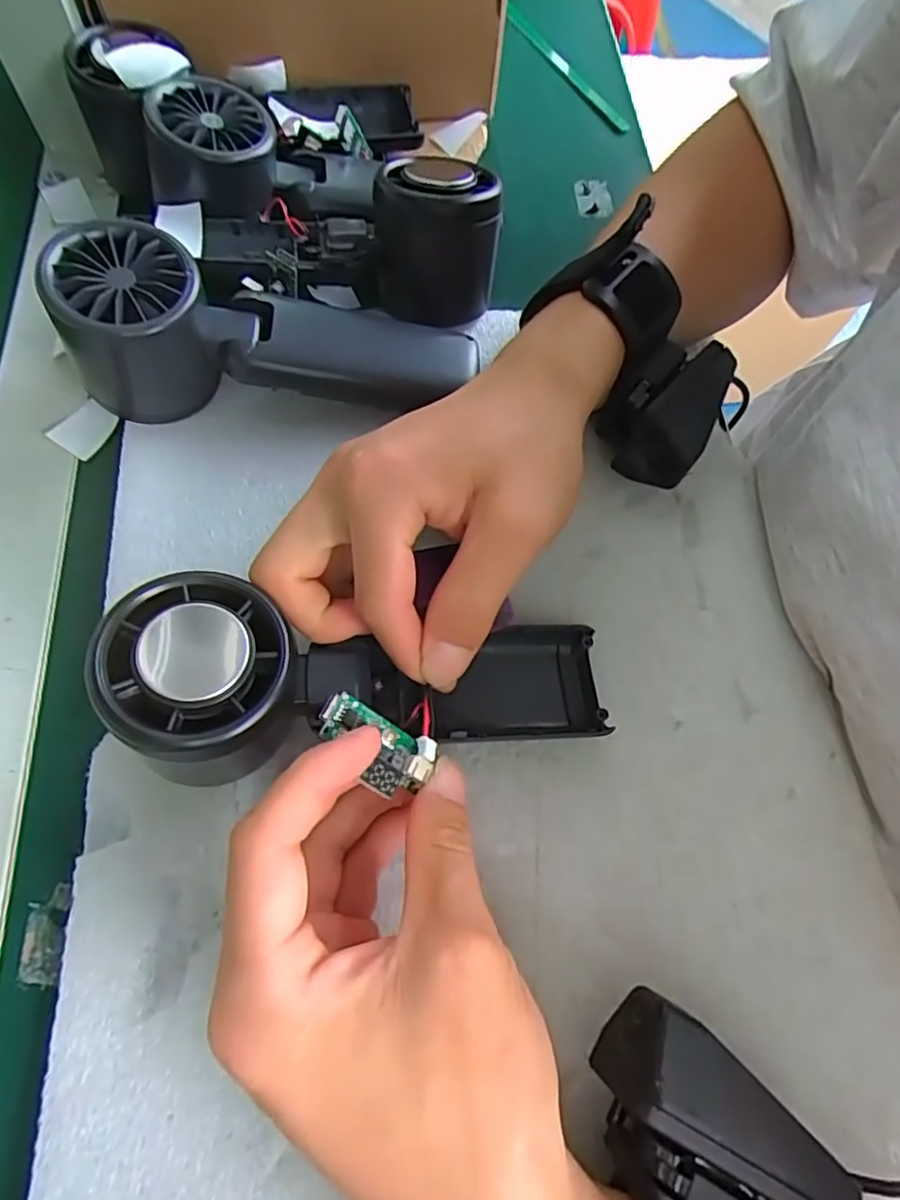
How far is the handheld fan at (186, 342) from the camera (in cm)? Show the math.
Endpoints: (44, 245), (458, 387)
Real size ~ 18.4 cm
Size in the image = sqrt((458 - 44)**2 + (387 - 245)**2) = 438 px
Focal length ~ 610 px
Distance = focal length * real size / size in the image = 610 * 18.4 / 438 = 25.6 cm
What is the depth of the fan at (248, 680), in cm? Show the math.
Endpoints: (86, 693), (589, 627)
Real size ~ 16.4 cm
Size in the image = sqrt((589 - 86)**2 + (693 - 627)**2) = 507 px
Distance = focal length * real size / size in the image = 610 * 16.4 / 507 = 19.7 cm
